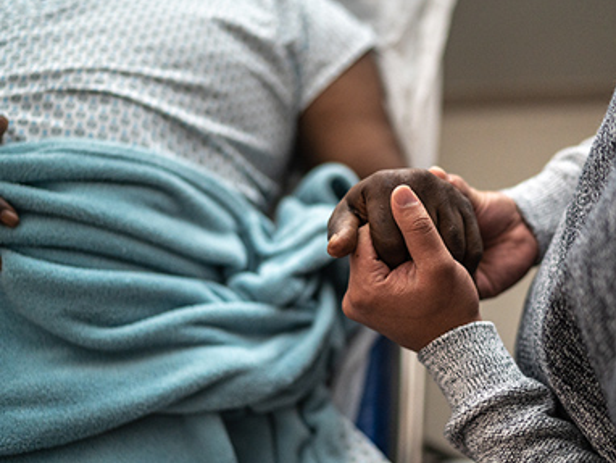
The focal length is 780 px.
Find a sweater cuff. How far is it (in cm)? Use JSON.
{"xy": [468, 362], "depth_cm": 69.9}
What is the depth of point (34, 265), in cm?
81.6
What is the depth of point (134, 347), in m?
0.85
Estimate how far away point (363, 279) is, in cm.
71.7
